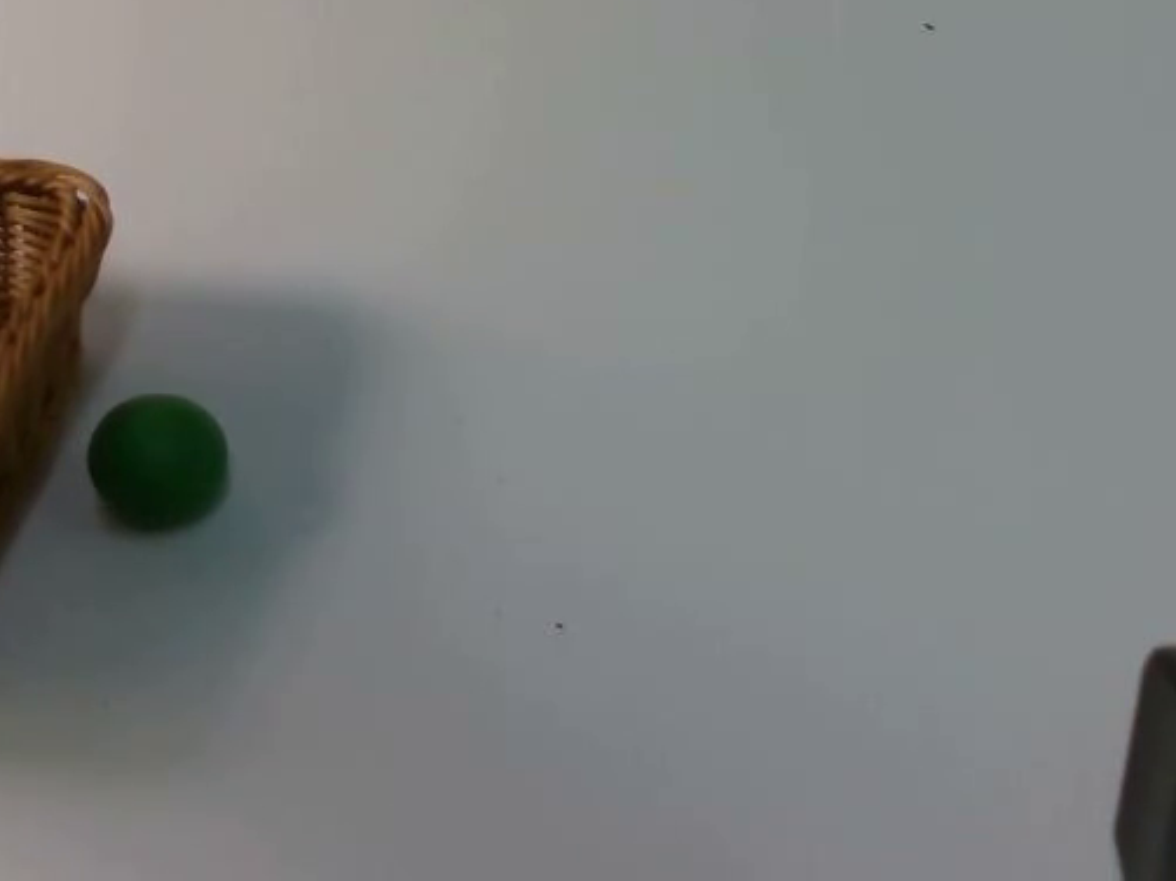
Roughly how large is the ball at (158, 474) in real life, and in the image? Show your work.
Physical span ≈ 4.7 cm
Endpoints: (158, 394), (158, 533)
Span in pixels = 533 − 394 = 139 px
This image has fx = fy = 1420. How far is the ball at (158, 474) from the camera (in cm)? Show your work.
Depth = focal length × physical span ÷ span in pixels = 1420 × 4.7 ÷ 139 = 48.0 cm
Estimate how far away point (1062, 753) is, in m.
0.42
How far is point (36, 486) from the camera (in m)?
0.51
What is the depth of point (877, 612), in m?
0.46
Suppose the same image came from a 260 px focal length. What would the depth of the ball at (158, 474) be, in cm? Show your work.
Depth = focal length × physical span ÷ span in pixels = 260 × 4.7 ÷ 139 = 8.8 cm
